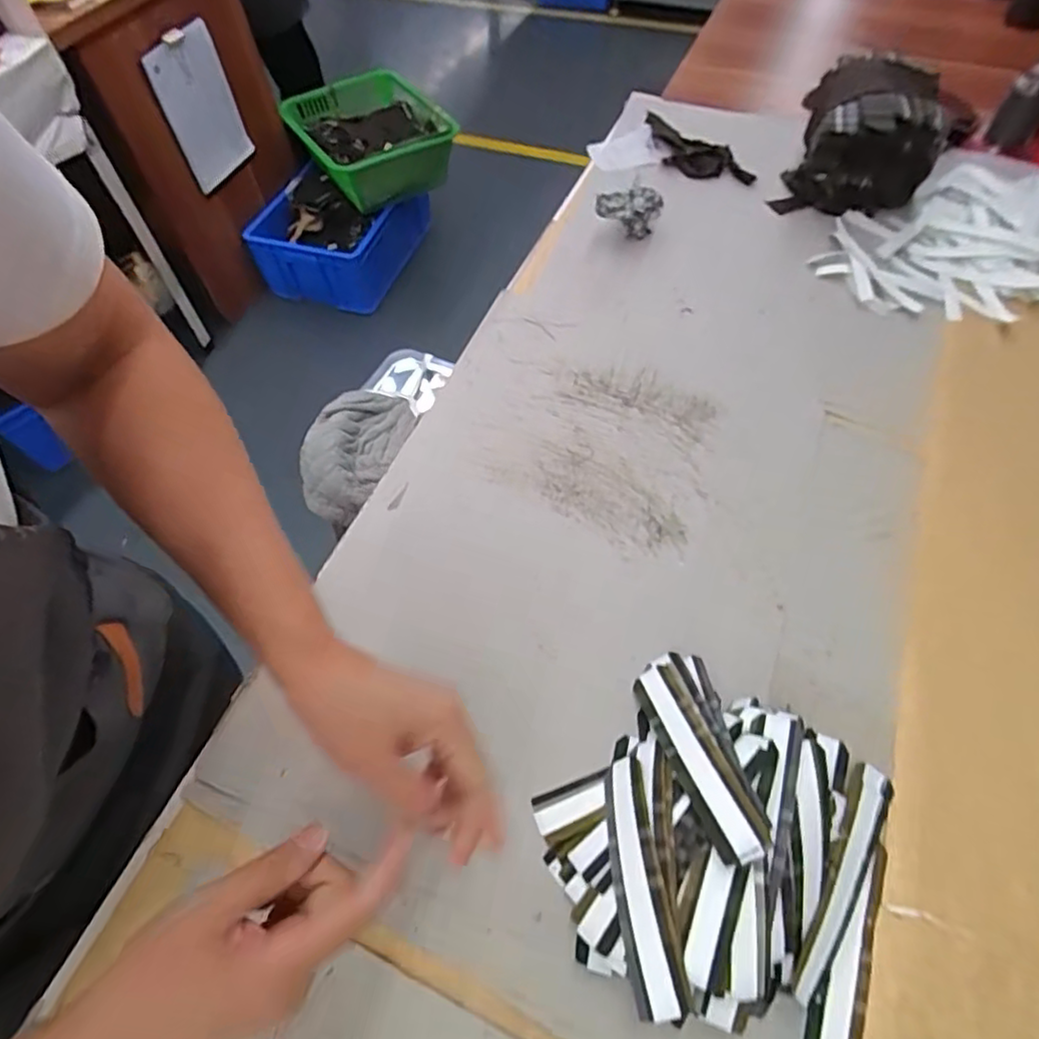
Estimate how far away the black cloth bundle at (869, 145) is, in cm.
74.2
